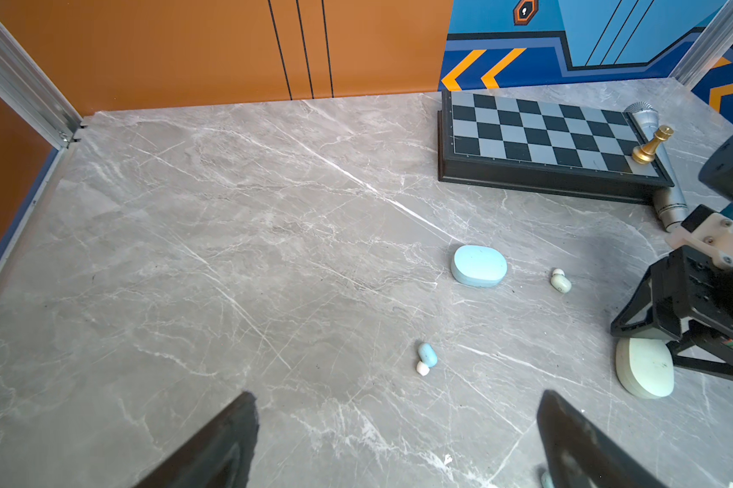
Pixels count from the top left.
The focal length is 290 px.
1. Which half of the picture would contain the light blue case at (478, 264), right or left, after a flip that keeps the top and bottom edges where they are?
left
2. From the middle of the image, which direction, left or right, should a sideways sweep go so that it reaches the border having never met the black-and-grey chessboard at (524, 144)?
left
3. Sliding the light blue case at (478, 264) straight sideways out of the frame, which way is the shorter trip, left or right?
right
